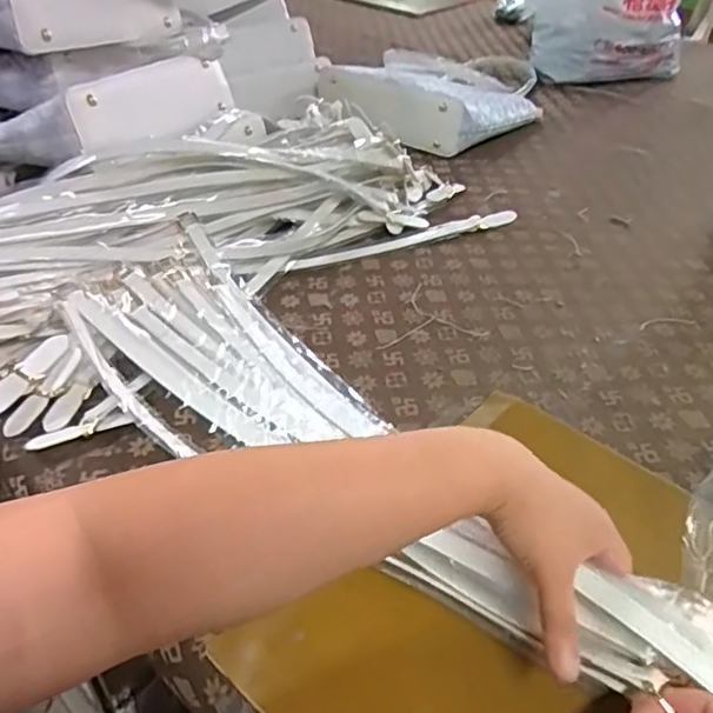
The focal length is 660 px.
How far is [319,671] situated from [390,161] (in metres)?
0.61

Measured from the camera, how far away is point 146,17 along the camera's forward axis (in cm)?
83.5

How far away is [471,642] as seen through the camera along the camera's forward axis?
39.1 cm

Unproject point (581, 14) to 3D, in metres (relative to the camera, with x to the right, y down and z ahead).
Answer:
(0.440, -0.667, 1.291)

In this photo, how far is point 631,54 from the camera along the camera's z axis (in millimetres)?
1318

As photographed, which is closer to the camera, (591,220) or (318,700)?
(318,700)

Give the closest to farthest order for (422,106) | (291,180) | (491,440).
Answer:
(491,440) < (291,180) < (422,106)

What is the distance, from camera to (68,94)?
2.228ft

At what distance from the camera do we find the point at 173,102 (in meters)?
0.82

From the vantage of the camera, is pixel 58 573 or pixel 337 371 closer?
pixel 58 573

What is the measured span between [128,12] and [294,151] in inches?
10.74

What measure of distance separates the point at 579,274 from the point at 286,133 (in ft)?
1.32

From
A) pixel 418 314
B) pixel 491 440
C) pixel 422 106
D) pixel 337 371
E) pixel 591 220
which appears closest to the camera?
pixel 491 440

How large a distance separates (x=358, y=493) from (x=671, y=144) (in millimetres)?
1035

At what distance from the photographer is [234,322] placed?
639mm

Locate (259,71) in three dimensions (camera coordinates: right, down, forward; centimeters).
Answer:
(-16.5, -48.5, 112.4)

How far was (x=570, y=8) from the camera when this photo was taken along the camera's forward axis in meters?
1.33

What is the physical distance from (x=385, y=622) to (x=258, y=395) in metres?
0.24

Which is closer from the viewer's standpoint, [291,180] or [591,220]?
[291,180]

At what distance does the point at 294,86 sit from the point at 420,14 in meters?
0.90

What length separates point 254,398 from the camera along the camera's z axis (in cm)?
57.4

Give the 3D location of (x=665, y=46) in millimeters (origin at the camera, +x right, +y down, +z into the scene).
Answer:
(627, -629, 1343)

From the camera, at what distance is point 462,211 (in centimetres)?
88.1
